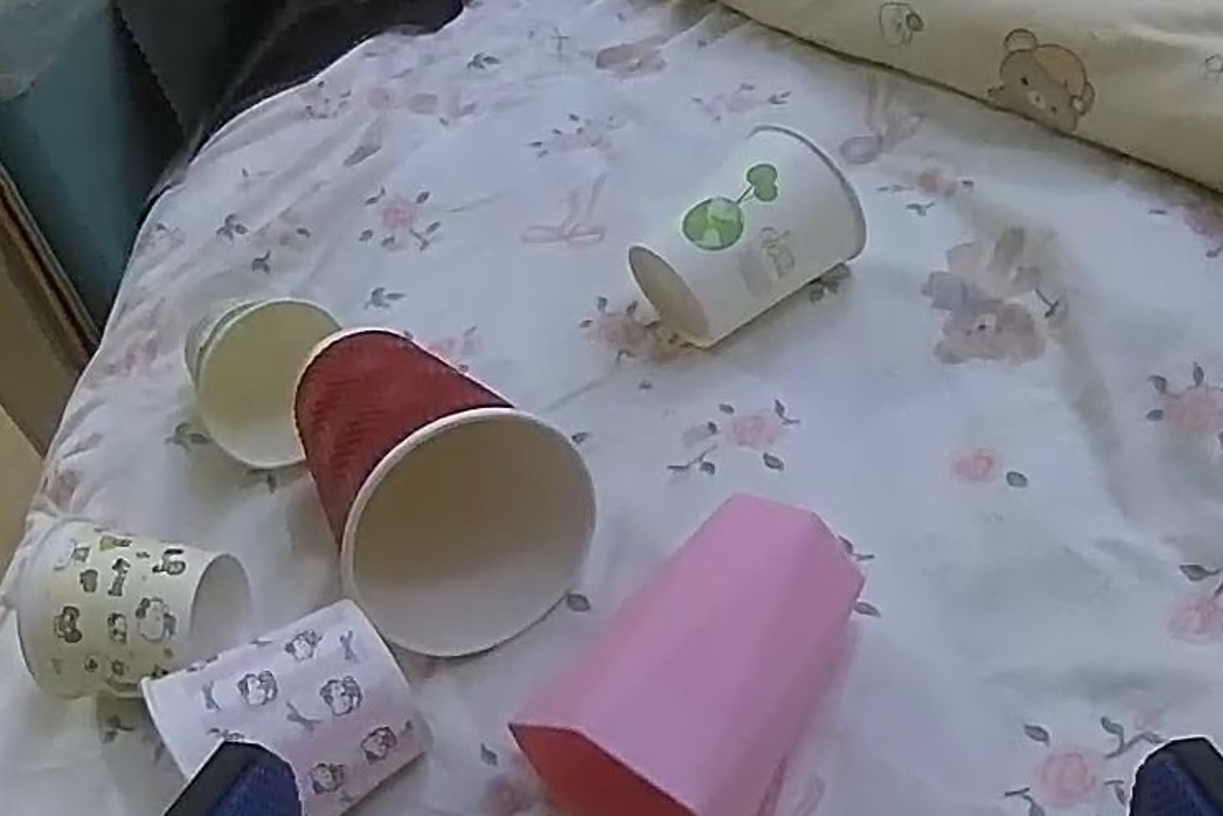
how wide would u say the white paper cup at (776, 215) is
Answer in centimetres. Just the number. 5.8
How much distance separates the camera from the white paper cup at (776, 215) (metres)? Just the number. 0.397
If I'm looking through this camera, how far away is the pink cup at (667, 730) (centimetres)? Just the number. 24.0
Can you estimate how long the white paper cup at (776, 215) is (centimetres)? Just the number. 9.5
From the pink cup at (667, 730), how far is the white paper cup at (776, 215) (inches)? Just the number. 9.0
